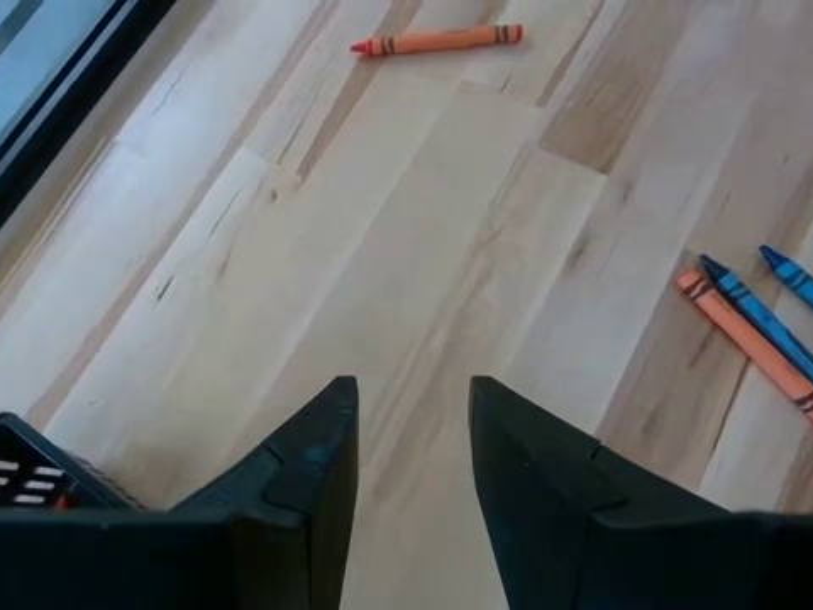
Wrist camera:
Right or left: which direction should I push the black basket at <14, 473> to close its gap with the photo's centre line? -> Right.
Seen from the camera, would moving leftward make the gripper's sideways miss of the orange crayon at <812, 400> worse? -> Yes.
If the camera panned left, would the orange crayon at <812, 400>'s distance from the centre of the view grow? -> Yes.
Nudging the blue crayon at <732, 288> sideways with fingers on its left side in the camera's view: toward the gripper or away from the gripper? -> Away from the gripper.
